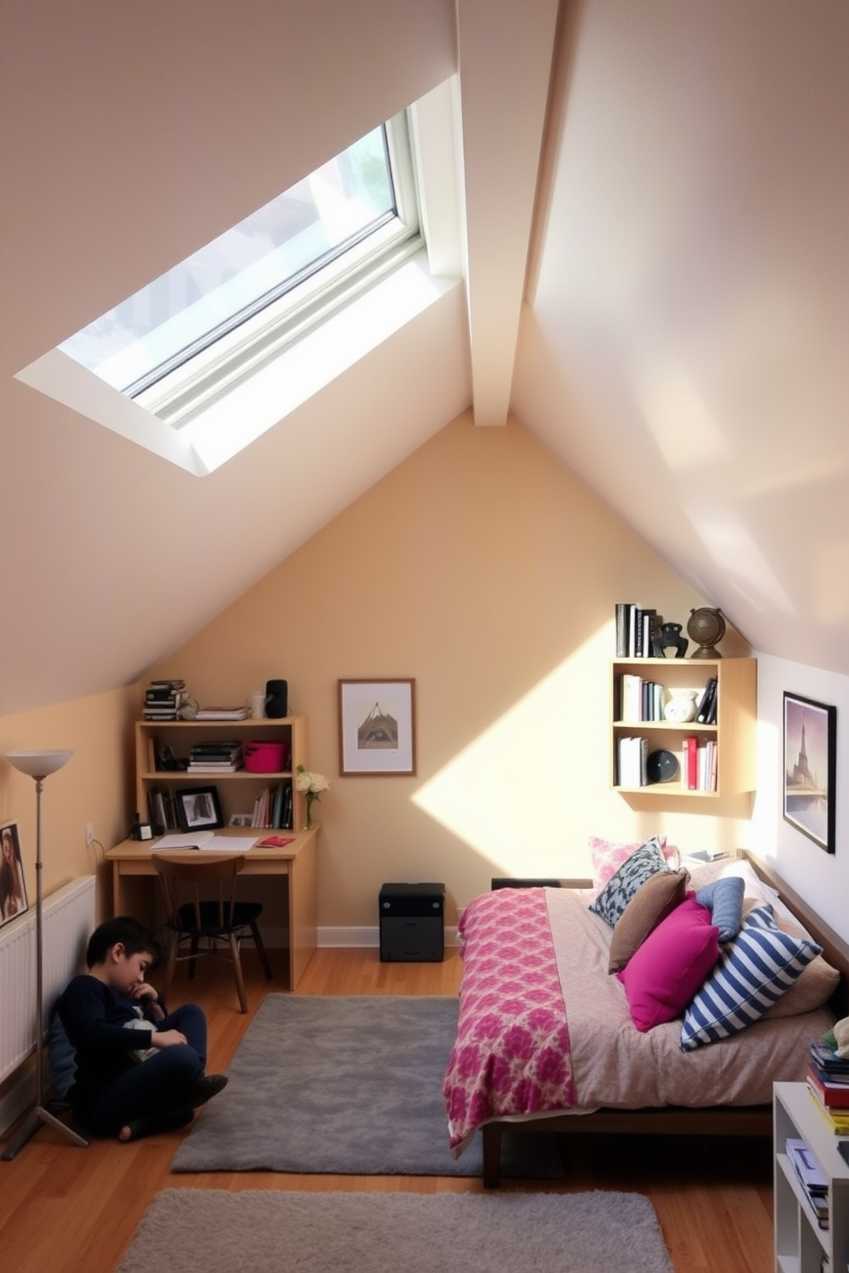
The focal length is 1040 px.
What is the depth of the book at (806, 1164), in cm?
270.5
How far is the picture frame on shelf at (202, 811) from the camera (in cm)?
577.3
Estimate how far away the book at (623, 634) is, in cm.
549.6
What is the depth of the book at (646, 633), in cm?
547.9
